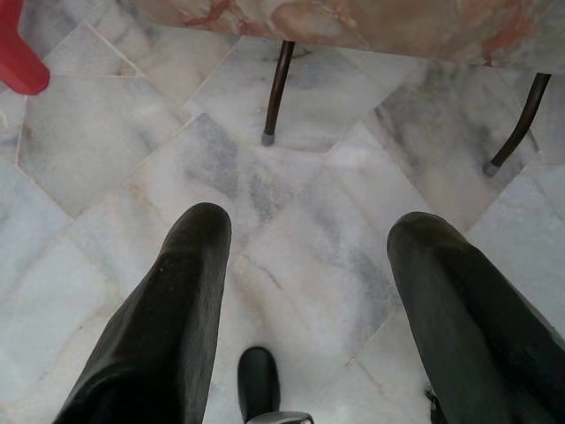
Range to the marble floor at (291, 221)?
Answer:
Depth: 69.0 centimeters.
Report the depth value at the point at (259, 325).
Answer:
Roughly 64.5 centimeters from the viewpoint.
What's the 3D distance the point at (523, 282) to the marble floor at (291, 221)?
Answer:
About 45.6 centimeters apart.
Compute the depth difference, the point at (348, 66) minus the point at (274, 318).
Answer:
12.8 centimeters more distance.
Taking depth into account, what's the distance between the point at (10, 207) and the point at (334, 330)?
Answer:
Looks like 65.2 centimeters.
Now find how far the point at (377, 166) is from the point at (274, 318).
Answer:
About 35.8 centimeters apart.
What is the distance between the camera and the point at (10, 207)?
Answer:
67.9 centimeters or so.
